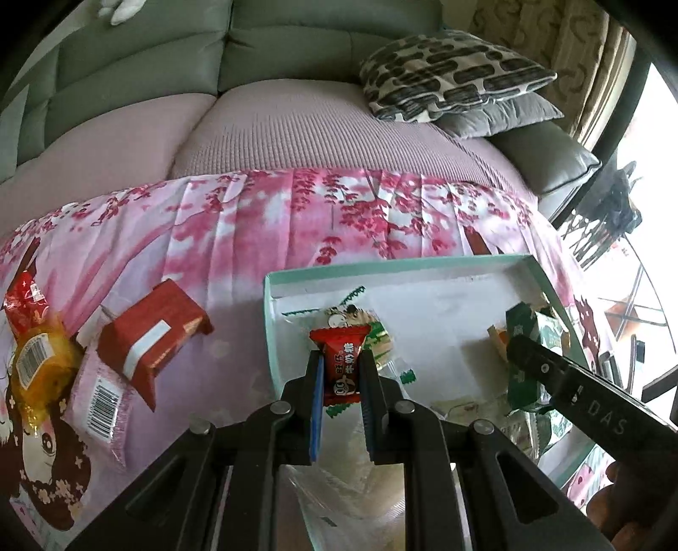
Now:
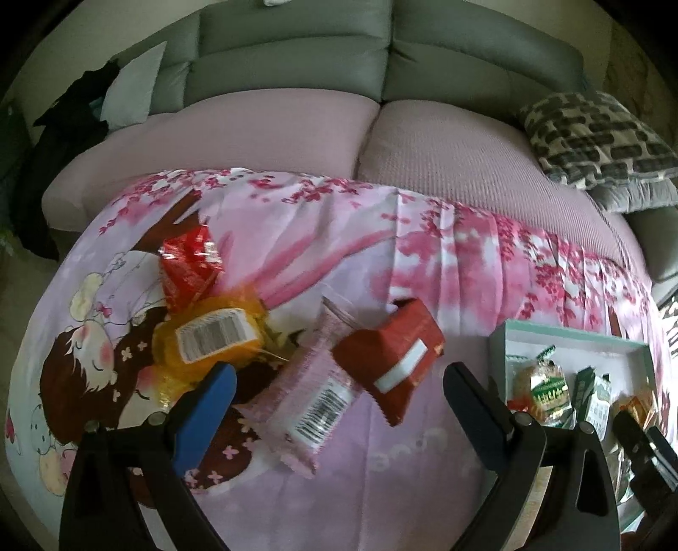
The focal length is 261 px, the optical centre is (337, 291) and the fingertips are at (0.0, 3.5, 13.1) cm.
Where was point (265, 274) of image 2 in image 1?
[76, 297]
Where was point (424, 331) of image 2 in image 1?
[170, 311]
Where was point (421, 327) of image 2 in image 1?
[167, 307]
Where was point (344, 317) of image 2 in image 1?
[113, 317]
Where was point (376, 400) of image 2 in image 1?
[133, 387]
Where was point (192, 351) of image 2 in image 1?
[25, 378]
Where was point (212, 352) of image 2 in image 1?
[33, 375]
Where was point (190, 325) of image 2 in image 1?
[20, 357]
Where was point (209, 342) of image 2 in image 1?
[30, 367]
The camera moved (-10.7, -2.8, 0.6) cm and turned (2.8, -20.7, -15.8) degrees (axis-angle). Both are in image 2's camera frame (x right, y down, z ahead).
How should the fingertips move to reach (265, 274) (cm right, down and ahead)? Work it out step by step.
Match in image 1: (76, 297)
Lens distortion: too large to triangulate
Estimated depth: about 21.9 cm
Right of the camera: about -6.3 cm
Down from the camera: about -1.6 cm
From the fingertips = (right, down, depth) - fingertips = (-6.3, -1.6, 21.9) - (0.0, 3.5, 13.1) = (-6.3, -5.1, 8.8) cm
Is that point where the fingertips would close? no
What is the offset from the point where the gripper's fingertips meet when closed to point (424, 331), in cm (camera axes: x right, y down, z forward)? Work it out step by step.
Match in image 1: (170, 311)
Lens distortion: too large to triangulate
Estimated depth: about 16.3 cm
Right of the camera: about 5.7 cm
Down from the camera: about 2.6 cm
From the fingertips = (right, down, depth) - fingertips = (5.7, 2.6, 16.3) - (0.0, 3.5, 13.1) = (5.7, -0.9, 3.2) cm
Is that point where the fingertips would close? no
